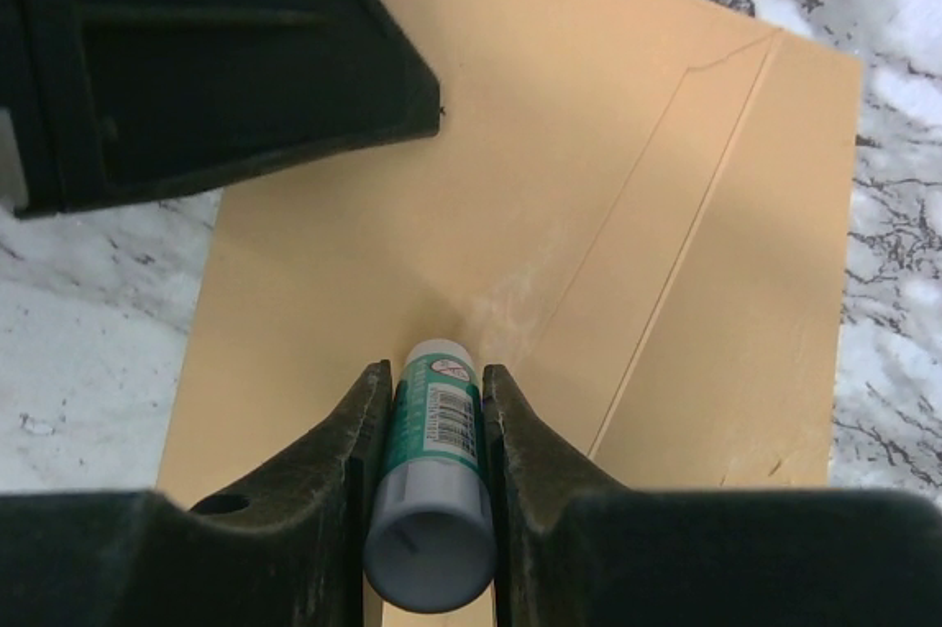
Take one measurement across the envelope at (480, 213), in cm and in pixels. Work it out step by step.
Physical size ~ 15.1 cm
Edges: (227, 192), (843, 245)
Apparent size = sqrt((843 - 227)**2 + (245 - 192)**2) = 618 px
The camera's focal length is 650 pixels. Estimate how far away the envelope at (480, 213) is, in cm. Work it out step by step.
Distance = focal length * physical size / apparent size = 650 * 15.1 / 618 = 15.9 cm
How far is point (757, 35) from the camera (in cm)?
14.2
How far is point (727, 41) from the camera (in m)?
0.14
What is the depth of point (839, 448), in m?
0.18
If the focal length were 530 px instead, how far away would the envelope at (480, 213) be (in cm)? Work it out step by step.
Distance = focal length * physical size / apparent size = 530 * 15.1 / 618 = 12.9 cm
